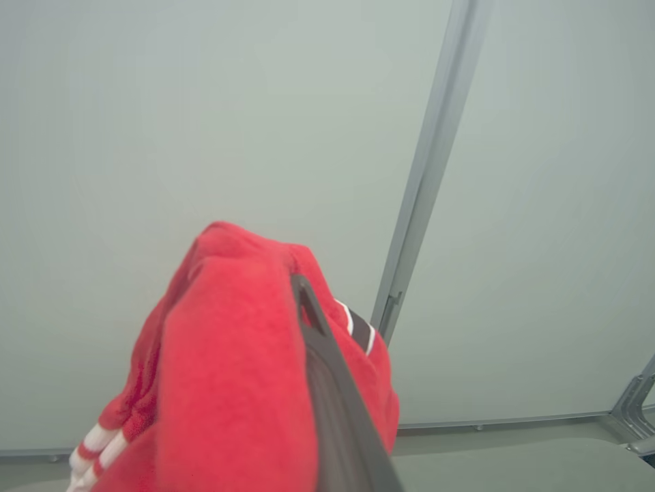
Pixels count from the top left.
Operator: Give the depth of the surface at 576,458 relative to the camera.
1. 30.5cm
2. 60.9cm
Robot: 2.
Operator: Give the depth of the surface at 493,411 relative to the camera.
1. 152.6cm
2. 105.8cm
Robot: 2.
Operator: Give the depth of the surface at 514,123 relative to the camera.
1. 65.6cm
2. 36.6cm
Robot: 1.
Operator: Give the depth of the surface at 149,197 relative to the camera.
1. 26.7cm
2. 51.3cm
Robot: 2.
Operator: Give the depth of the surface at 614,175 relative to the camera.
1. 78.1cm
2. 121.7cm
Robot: 1.
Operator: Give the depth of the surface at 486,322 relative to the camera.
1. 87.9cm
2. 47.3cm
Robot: 1.
